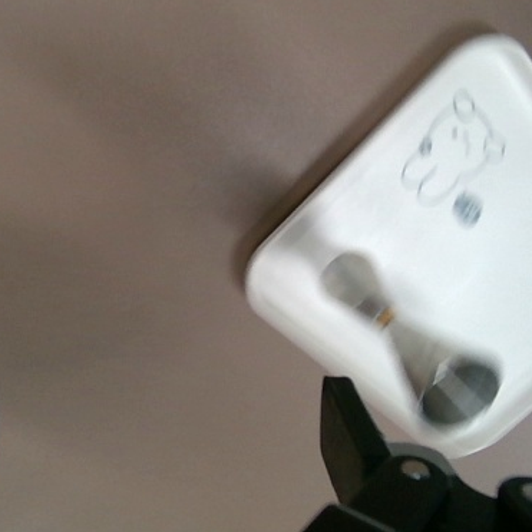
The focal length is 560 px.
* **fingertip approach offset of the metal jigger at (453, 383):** 10.5 centimetres
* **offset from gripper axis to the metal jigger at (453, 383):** right: 13.9 centimetres; down: 3.8 centimetres
